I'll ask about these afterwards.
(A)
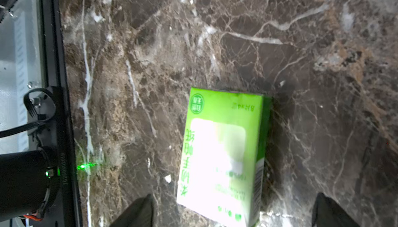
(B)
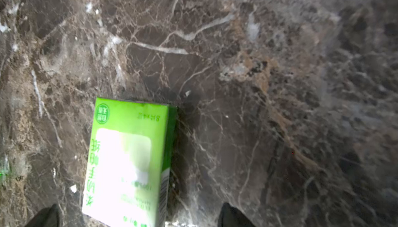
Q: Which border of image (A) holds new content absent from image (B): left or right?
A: left
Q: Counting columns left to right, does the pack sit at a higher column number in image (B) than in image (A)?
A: no
